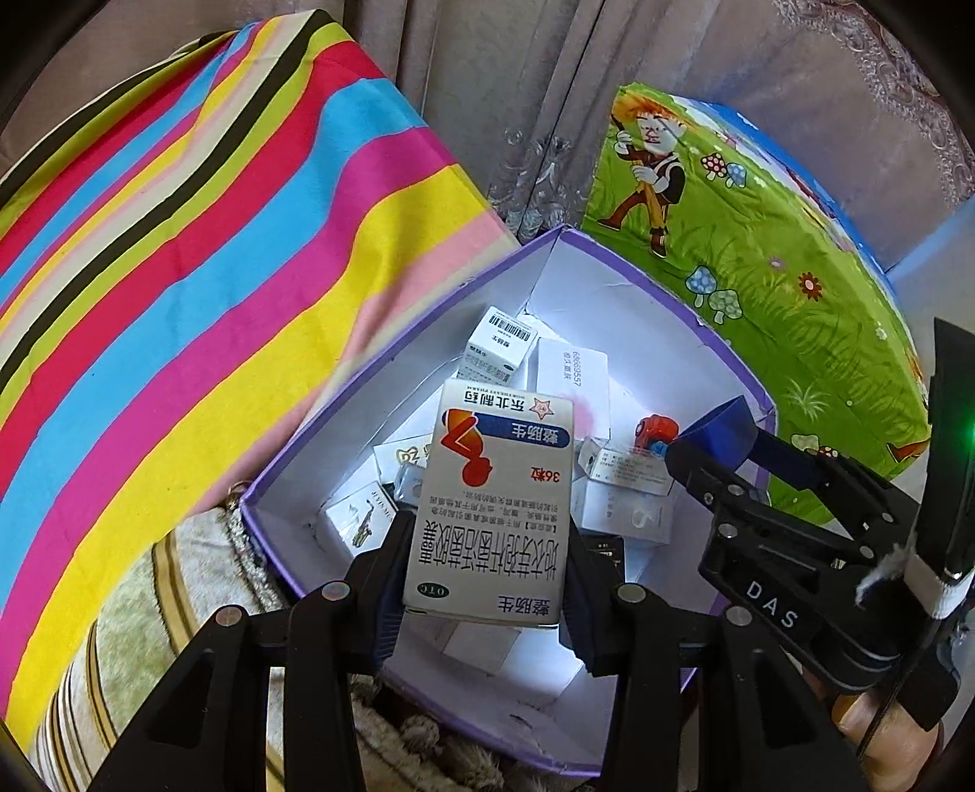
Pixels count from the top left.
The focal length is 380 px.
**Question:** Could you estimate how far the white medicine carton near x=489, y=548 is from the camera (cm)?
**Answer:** I'd estimate 9.3 cm.

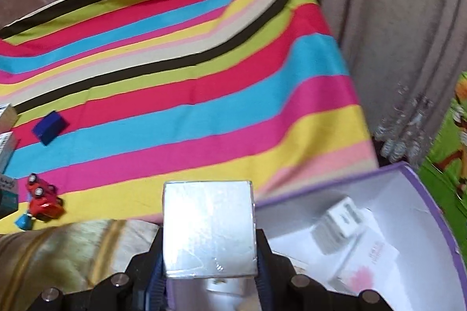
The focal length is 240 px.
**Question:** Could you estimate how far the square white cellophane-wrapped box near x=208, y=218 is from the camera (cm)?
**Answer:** I'd estimate 10.3 cm.

